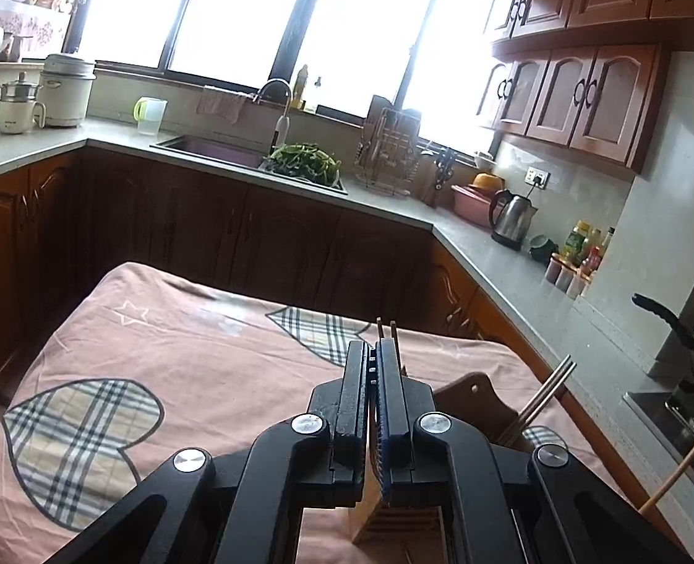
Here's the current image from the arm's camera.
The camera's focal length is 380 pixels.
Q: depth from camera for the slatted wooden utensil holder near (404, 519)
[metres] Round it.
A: 0.30 m or so.
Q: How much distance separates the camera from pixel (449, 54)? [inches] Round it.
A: Roughly 73 in.
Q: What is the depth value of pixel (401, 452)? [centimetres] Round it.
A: Roughly 8 cm.
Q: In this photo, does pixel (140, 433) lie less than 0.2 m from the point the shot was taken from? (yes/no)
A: no
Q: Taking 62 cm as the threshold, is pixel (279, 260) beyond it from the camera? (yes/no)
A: yes
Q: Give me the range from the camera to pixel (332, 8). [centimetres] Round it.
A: 168 cm.
